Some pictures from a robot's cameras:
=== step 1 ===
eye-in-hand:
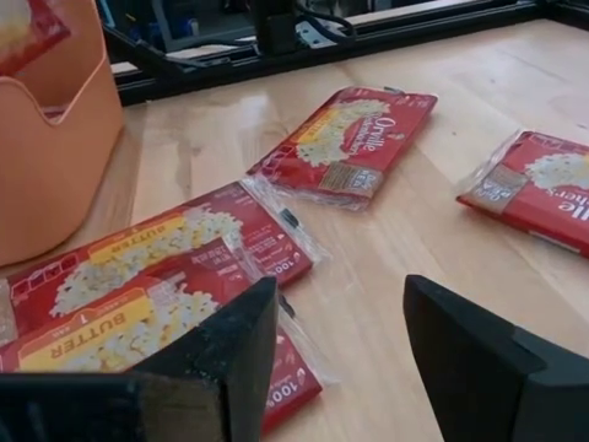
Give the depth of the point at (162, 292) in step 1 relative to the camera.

It's 0.203 m away.

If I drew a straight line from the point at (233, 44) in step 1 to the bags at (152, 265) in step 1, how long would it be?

I get 0.421 m.

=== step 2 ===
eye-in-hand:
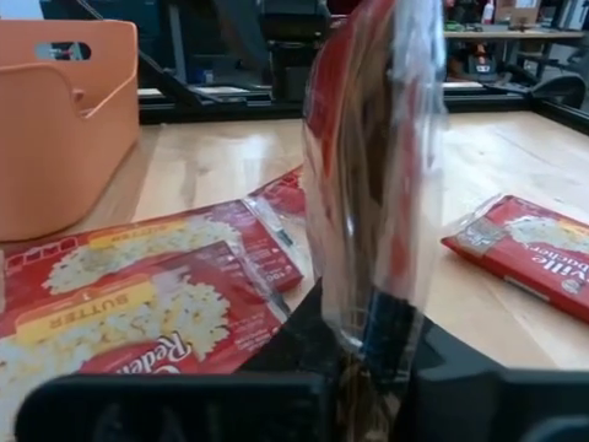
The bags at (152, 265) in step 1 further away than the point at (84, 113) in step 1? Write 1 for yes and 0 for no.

0

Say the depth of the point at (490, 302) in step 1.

It's 0.201 m away.

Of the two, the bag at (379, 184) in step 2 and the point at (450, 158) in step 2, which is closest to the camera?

The bag at (379, 184) in step 2 is nearer.

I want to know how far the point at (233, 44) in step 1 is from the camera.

Maybe 0.554 m.

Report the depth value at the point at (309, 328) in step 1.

Depth: 0.204 m.

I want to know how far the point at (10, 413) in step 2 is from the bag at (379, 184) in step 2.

0.172 m or so.

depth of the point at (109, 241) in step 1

Depth: 0.256 m.

